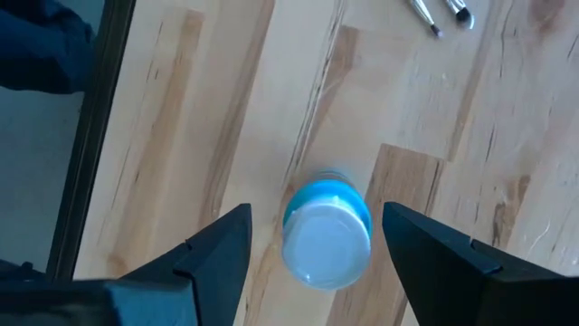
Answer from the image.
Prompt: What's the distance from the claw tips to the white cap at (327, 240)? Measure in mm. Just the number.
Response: 24

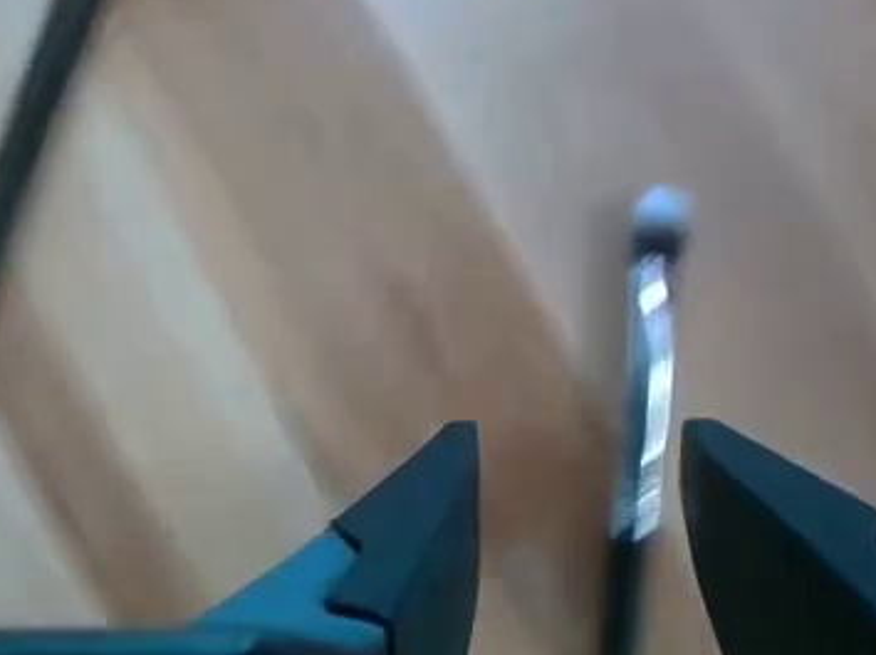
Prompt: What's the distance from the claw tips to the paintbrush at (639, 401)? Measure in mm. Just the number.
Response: 18

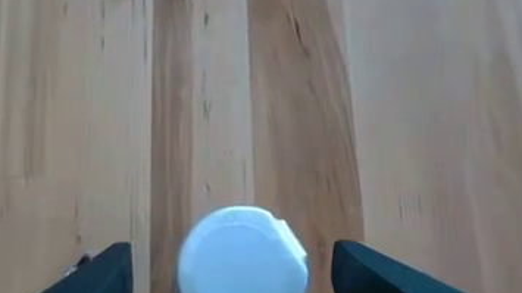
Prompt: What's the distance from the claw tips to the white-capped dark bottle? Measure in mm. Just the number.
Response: 12

